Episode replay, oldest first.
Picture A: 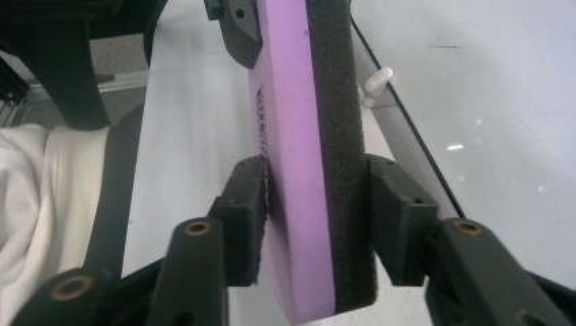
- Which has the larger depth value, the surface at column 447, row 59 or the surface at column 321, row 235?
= surface at column 447, row 59
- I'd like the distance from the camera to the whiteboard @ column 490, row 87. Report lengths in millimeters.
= 165
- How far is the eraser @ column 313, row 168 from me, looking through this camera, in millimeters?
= 88
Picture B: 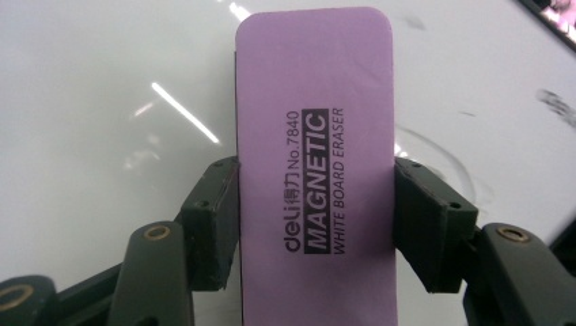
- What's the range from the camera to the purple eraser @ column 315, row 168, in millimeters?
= 88
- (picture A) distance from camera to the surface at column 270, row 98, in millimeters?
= 91
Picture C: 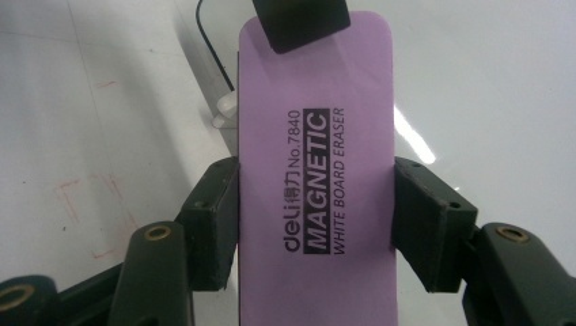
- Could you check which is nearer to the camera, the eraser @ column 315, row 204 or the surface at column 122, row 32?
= eraser @ column 315, row 204
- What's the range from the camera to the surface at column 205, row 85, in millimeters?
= 250
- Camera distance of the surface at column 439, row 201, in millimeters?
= 65
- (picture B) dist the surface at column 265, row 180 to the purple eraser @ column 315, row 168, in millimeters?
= 16
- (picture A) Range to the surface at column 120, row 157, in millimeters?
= 317
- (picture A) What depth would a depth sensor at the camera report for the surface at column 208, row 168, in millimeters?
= 214
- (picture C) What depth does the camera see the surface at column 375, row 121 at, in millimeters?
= 86
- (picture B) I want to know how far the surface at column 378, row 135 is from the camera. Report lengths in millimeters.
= 86
